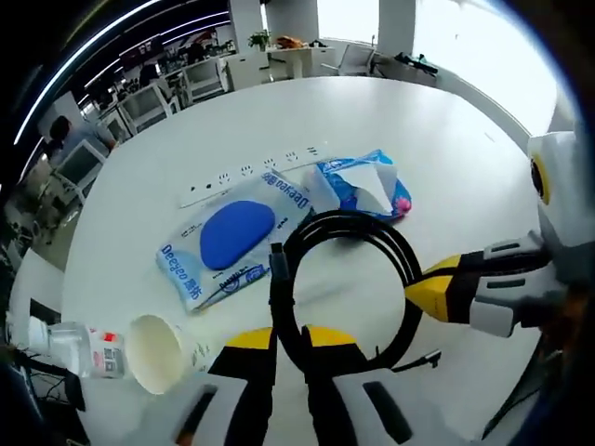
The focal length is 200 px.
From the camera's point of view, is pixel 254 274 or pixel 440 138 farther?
pixel 440 138

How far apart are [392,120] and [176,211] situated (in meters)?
0.384

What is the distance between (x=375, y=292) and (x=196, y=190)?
225mm

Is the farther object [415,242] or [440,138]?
[440,138]

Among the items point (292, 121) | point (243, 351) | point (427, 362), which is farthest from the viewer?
point (292, 121)

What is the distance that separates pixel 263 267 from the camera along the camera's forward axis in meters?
0.162

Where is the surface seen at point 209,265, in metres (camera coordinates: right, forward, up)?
(-0.077, 0.164, -0.027)

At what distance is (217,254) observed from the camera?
0.169 meters

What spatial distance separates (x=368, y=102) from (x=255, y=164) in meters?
0.301

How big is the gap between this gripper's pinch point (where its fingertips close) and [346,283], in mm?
51

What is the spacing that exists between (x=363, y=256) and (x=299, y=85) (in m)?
0.473

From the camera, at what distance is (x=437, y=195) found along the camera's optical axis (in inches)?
7.69

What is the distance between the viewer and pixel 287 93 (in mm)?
364

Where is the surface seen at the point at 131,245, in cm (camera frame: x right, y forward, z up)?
(-20.8, 18.5, -1.3)

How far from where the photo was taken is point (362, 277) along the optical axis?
151 millimetres

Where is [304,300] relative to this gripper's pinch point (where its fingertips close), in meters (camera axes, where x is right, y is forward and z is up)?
(0.009, 0.021, 0.001)

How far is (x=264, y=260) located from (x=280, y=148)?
160 mm

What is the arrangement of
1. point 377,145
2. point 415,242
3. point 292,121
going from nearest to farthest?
point 415,242 → point 377,145 → point 292,121

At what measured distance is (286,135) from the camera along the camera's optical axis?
0.863 feet

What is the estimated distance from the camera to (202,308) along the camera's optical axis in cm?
14.6

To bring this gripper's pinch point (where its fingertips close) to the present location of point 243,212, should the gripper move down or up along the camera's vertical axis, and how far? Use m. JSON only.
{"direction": "up", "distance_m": 0.073}

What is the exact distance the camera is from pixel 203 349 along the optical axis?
12.8cm

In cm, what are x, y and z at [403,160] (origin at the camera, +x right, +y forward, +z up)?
(14.9, 22.8, 10.3)

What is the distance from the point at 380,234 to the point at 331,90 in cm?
41.9

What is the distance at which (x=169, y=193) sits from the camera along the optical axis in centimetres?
22.2

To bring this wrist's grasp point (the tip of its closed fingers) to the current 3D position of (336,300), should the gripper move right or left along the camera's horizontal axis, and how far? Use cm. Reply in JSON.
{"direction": "right", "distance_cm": 3.3}

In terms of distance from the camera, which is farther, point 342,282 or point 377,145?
point 377,145
